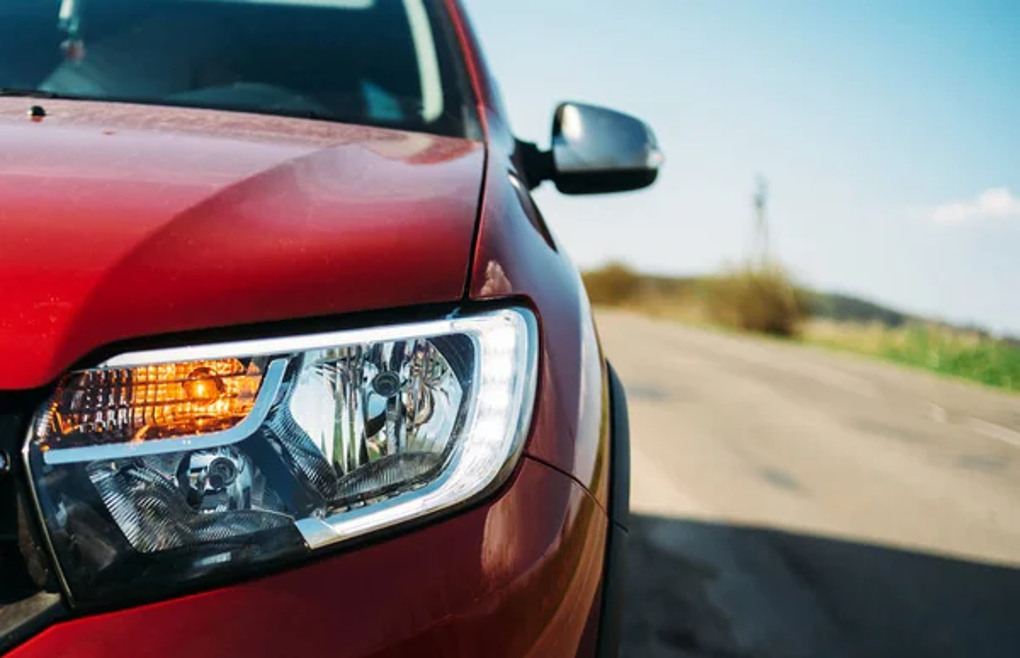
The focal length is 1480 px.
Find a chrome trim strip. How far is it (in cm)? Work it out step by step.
Location: (289, 344)
Opposite edges: (102, 364), (476, 317)
Apparent span = √((476 − 102)² + (364 − 317)²) = 377 px
Actual span ≈ 37.0 cm
Distance from the camera = focal length × actual span / apparent span = 1480 × 37.0 / 377 = 145.3 cm
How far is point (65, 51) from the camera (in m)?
2.51
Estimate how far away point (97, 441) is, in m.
1.40
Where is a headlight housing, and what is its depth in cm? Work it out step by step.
Location: (276, 448)
Opposite edges: (36, 499), (531, 381)
Apparent span = √((531 − 36)² + (499 − 381)²) = 509 px
Actual span ≈ 49.3 cm
Distance from the camera = focal length × actual span / apparent span = 1480 × 49.3 / 509 = 143.3 cm
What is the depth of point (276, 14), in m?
2.66
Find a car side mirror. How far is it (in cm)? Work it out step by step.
Location: (602, 150)
Opposite edges: (553, 140), (662, 164)
Apparent span = √((662 − 553)² + (164 − 140)²) = 112 px
Actual span ≈ 19.1 cm
Distance from the camera = focal length × actual span / apparent span = 1480 × 19.1 / 112 = 252.4 cm
